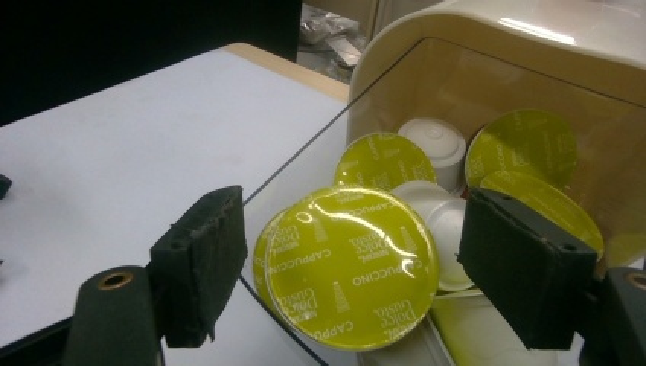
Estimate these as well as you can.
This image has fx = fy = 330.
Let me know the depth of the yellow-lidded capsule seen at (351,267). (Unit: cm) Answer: ~9.9 cm
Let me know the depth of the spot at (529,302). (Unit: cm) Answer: ~7.0 cm
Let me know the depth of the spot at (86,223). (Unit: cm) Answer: ~28.6 cm
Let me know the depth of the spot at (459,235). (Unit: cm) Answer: ~12.6 cm
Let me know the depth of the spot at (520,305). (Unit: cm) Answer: ~7.2 cm
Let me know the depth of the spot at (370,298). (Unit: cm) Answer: ~9.5 cm
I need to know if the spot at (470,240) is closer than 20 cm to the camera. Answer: yes
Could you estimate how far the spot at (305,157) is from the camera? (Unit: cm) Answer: ~37.1 cm
